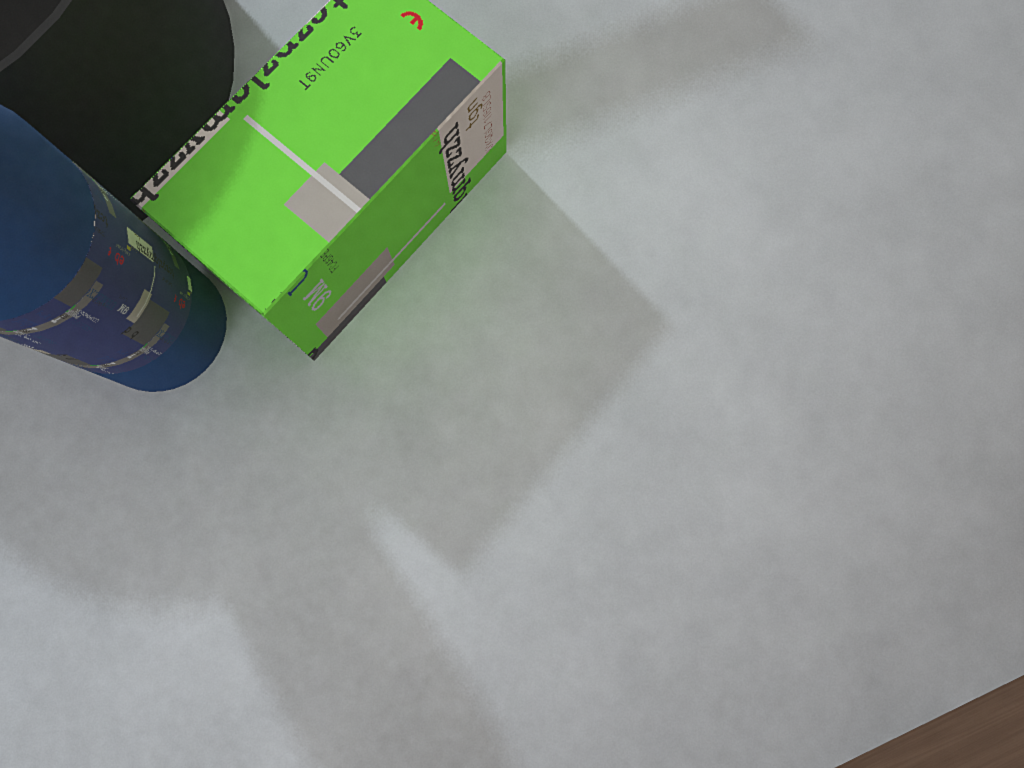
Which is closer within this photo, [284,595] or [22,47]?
[22,47]

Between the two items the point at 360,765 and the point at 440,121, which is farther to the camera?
the point at 360,765

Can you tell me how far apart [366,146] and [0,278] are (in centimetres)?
12.8

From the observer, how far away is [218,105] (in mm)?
365

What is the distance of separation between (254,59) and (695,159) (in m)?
0.214

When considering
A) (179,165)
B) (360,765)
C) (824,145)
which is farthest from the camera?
(824,145)

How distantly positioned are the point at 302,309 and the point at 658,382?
15.4 centimetres

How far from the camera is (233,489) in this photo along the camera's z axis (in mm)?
342

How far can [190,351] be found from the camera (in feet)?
1.082

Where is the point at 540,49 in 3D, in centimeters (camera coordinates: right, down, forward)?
(1.4, -16.0, 38.2)

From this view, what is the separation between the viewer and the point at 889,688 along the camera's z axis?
0.327 m

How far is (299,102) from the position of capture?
29.5cm

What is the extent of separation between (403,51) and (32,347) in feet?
0.551

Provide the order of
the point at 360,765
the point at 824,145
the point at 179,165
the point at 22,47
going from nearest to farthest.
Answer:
1. the point at 22,47
2. the point at 179,165
3. the point at 360,765
4. the point at 824,145

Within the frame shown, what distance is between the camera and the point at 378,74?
29.8cm

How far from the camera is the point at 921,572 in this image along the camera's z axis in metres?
0.336

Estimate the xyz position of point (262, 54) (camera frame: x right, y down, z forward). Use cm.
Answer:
(-11.9, -15.7, 38.2)

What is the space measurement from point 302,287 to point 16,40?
22.0 centimetres

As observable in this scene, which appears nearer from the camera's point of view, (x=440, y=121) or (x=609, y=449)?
(x=440, y=121)

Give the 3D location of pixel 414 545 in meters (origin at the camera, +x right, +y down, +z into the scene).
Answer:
(-0.041, 0.068, 0.338)

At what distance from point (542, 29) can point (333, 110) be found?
13.9 centimetres

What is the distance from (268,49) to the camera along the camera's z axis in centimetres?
38.2

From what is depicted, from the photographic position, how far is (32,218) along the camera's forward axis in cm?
21.6
